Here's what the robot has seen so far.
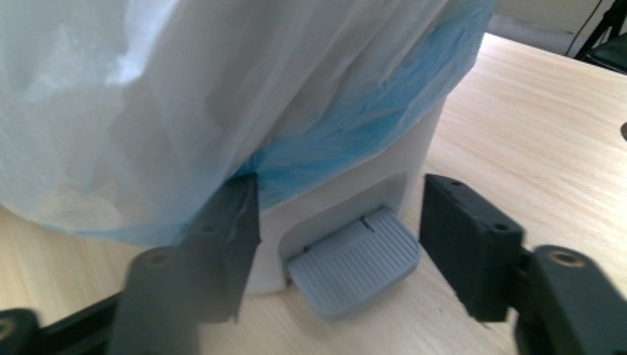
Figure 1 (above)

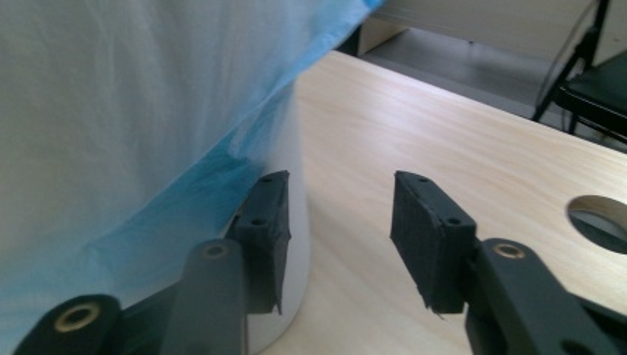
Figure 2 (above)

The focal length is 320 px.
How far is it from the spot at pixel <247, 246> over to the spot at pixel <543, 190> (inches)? 10.3 in
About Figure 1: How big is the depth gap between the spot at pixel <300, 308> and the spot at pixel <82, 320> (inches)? 4.8 in
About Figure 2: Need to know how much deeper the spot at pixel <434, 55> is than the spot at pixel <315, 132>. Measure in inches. 57.8 in
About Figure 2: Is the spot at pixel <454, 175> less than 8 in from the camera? No
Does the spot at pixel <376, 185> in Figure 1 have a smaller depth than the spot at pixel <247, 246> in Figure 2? No
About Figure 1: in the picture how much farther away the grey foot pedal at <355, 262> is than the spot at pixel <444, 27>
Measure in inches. 3.2 in
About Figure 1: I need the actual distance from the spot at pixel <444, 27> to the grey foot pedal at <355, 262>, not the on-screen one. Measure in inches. 5.3 in
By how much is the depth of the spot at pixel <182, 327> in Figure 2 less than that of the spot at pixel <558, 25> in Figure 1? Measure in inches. 45.7 in
